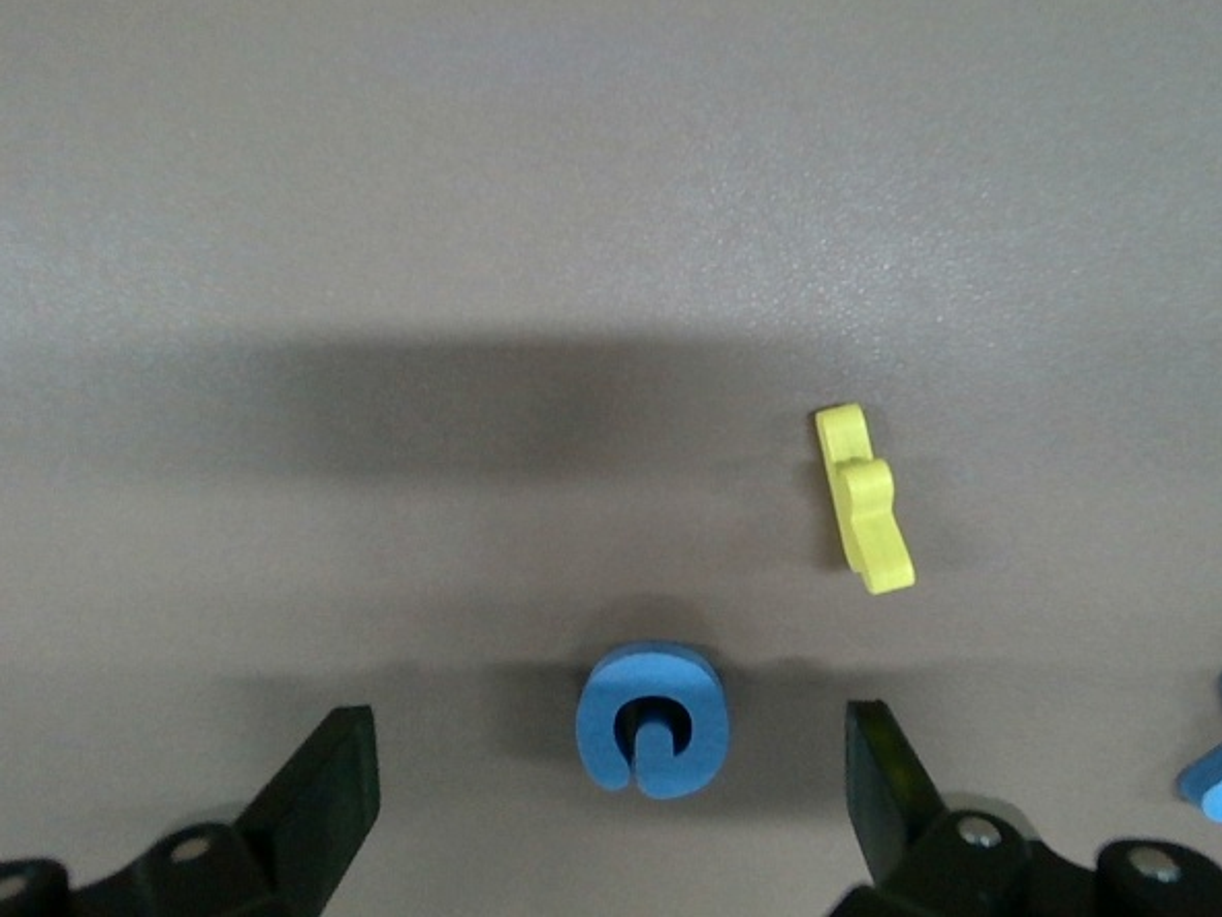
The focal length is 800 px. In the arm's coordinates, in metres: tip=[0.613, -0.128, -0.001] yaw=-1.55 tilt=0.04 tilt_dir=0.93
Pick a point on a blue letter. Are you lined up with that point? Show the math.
Blue letter: pixel (651, 721)
Spot straight below the gripper: (612, 715)
Gap right in the picture ~ 0.008 m
Gap up in the picture ~ -0.001 m
Picture right, in the arm's axes = (cos(yaw), sin(yaw)) = (cos(-1.55), sin(-1.55)) = (0.021, -1.000)
Picture up, in the arm's axes = (-sin(yaw), cos(yaw)) = (1.000, 0.021)
Move = gap right * picture right + gap up * picture up = 0.008 * (0.021, -1.000) + (-0.001) * (1.000, 0.021) = (-0.001, -0.008) m
Goal = tip + move = (0.613, -0.128) + (-0.001, -0.008) = (0.612, -0.136) m
Distance to move = sqrt((-0.001)**2 + (-0.008)**2) = 0.008 m
Lined up (within 0.02 m)? 0.008 < 0.02, so yes
